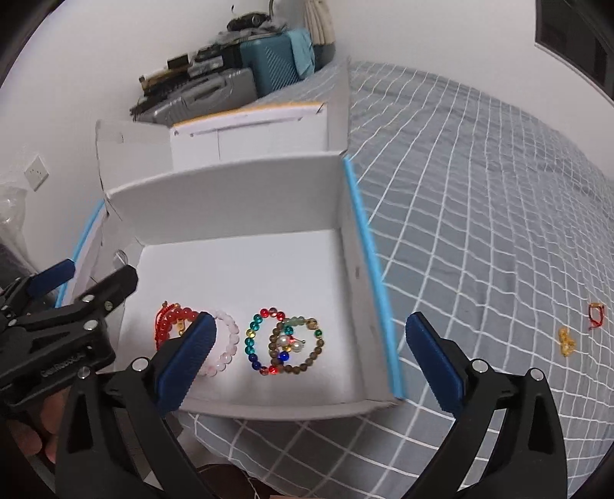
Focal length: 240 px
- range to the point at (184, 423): 18.9 centimetres.
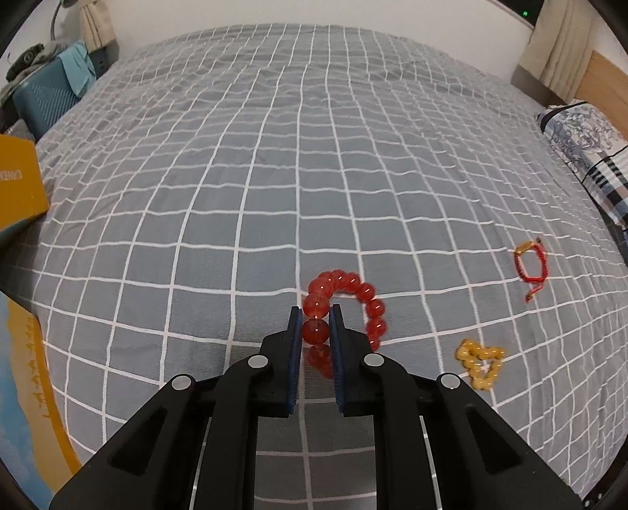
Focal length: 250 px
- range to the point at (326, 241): 19.8 centimetres.
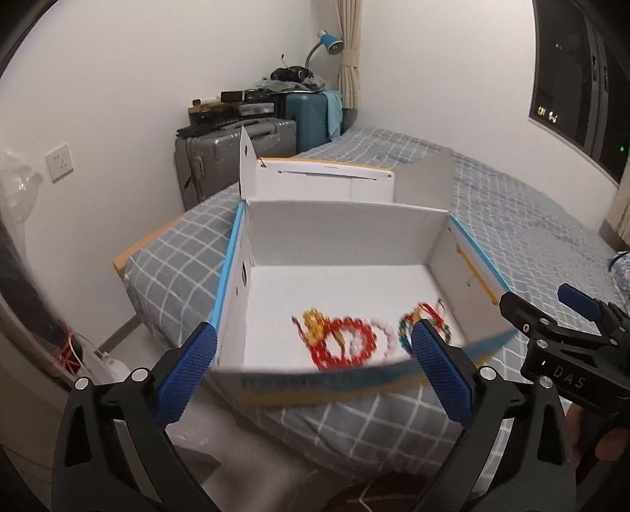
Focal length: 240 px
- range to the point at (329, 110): 102.1 centimetres.
